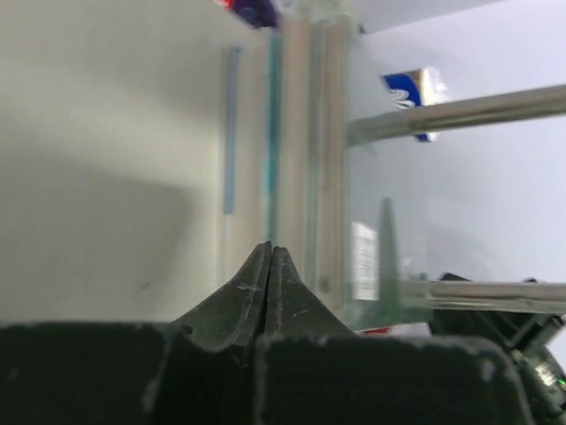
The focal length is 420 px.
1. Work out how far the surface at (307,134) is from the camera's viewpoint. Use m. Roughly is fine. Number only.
0.20
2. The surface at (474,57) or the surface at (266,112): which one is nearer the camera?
surface at (266,112)
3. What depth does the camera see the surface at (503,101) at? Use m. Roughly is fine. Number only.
0.35
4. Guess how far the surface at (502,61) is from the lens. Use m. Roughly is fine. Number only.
0.61
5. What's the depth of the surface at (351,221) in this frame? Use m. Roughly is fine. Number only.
0.19
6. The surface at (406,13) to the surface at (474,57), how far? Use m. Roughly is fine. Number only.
0.13
